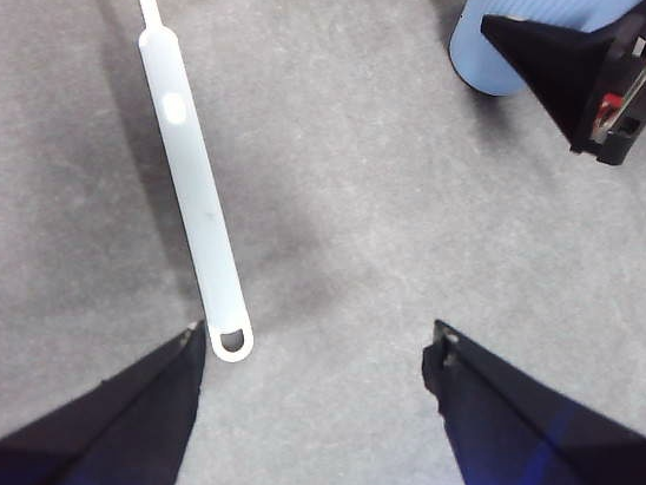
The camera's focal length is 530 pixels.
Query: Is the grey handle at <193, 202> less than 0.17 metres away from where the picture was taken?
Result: No.
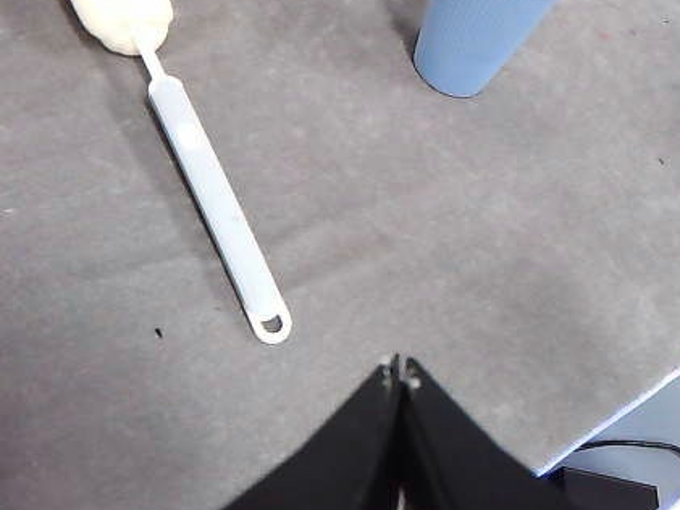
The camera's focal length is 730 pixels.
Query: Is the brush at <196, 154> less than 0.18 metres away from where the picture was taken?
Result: No.
